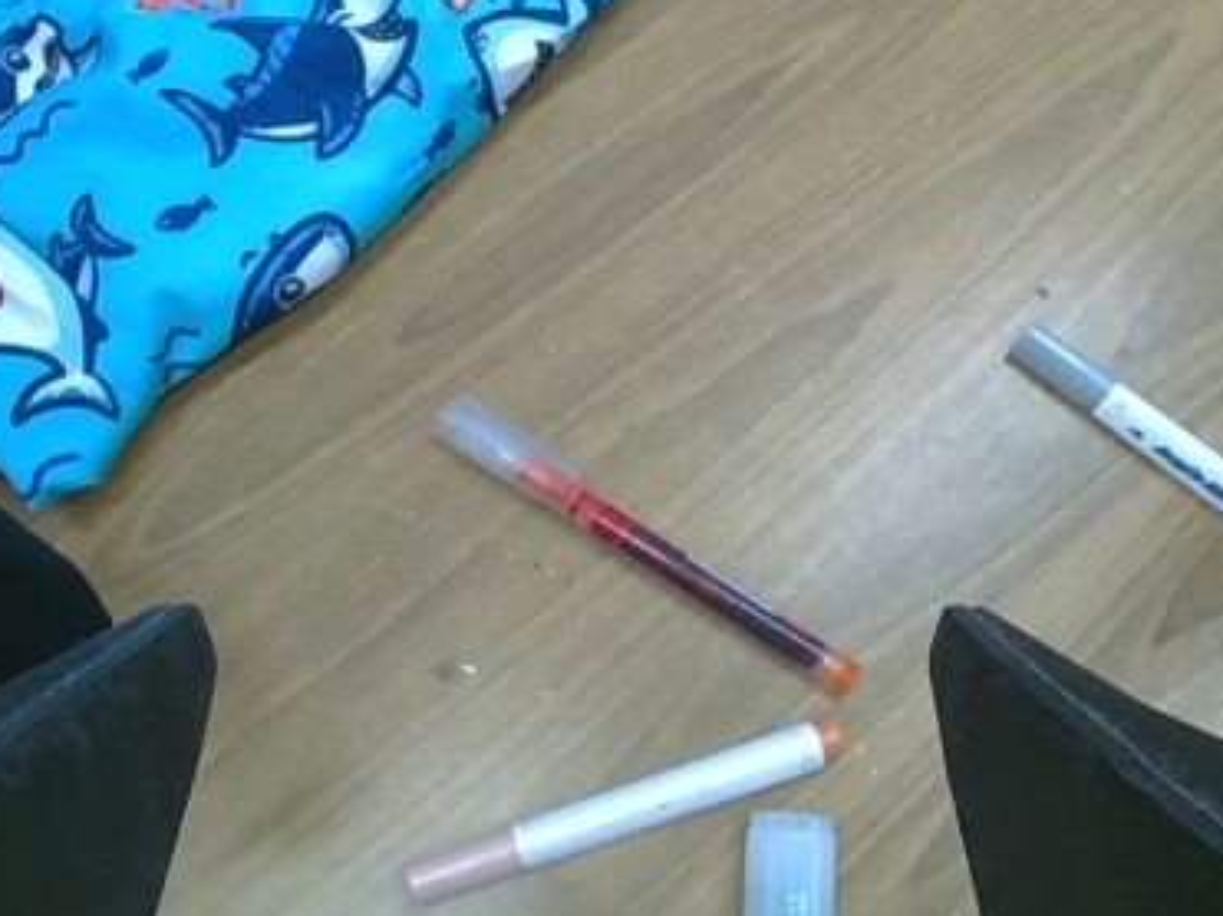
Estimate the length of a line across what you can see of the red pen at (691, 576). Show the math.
True span ≈ 14.2 cm
Edge pixels: (441, 410), (853, 685)
Span in the image = √((853 − 441)² + (685 − 410)²) = 495 px
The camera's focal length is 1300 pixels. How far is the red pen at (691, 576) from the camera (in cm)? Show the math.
Distance = focal length × true span ÷ span in the image = 1300 × 14.2 ÷ 495 = 37.3 cm
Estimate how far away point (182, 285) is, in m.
0.367
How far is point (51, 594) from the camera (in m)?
0.259
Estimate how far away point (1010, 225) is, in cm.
40.4
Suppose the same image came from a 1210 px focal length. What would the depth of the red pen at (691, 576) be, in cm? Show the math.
Distance = focal length × true span ÷ span in the image = 1210 × 14.2 ÷ 495 = 34.7 cm
